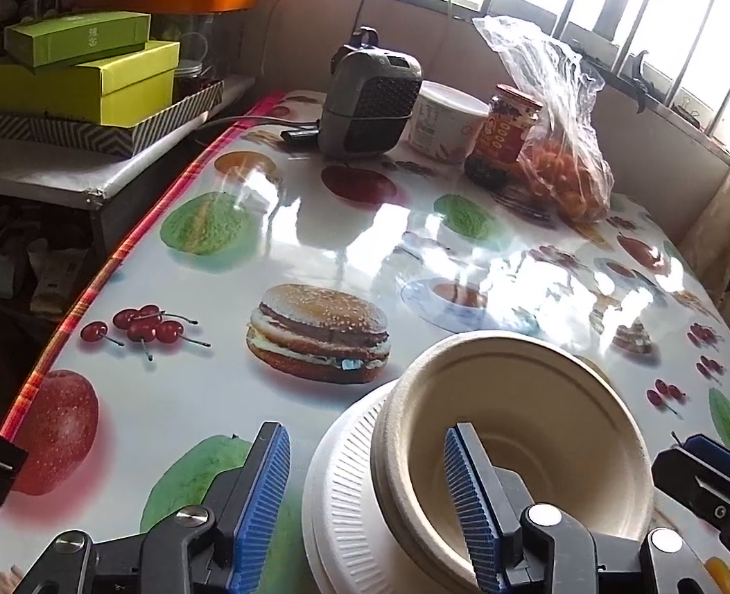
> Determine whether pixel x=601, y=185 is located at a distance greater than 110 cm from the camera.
nope
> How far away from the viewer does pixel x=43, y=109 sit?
Pixel x=43, y=109 is at a depth of 37.3 cm.
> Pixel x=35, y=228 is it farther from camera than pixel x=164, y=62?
yep
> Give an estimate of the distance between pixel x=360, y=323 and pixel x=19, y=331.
The distance of pixel x=360, y=323 from pixel x=19, y=331 is about 83.1 cm.
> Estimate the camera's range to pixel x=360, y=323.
Pixel x=360, y=323 appears at a camera distance of 29.4 cm.
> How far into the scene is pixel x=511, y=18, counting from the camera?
Pixel x=511, y=18 sits 48.3 cm from the camera.
